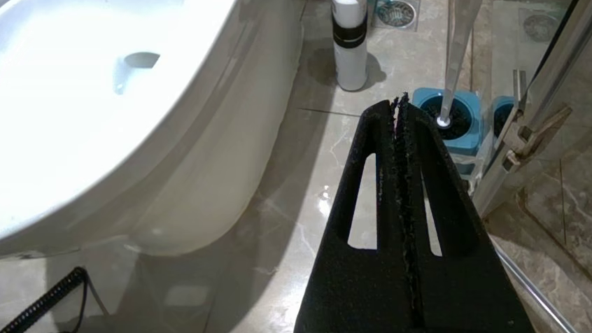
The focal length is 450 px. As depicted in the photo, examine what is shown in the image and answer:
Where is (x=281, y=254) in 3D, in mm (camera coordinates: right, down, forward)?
(-22, 144, 755)

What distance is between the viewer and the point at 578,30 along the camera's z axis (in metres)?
0.309

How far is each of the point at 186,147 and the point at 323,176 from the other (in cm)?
36.1

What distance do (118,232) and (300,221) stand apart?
0.334m

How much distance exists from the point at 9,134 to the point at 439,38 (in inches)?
30.08

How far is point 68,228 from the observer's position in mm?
405

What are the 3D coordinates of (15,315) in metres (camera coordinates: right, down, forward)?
(-0.446, 0.236, 0.786)

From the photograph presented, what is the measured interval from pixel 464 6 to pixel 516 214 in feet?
1.338

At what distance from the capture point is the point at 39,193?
378 millimetres

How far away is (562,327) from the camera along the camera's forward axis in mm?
596

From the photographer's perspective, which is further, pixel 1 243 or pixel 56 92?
pixel 56 92

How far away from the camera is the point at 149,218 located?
550mm

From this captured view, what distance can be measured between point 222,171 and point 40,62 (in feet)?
0.907

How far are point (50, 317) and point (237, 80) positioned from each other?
1.702ft

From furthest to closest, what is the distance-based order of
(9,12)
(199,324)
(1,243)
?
(199,324), (9,12), (1,243)

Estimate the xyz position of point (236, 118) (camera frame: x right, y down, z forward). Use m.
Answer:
(-0.091, -0.074, 0.702)

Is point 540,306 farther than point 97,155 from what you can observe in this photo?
Yes

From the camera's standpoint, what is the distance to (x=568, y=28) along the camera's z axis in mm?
317

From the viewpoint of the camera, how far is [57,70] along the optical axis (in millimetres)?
635

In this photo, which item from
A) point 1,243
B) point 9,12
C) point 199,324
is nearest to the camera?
point 1,243

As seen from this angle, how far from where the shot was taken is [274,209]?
79.3 cm

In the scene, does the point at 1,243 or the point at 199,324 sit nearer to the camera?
the point at 1,243

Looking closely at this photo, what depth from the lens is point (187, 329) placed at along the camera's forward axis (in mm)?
727
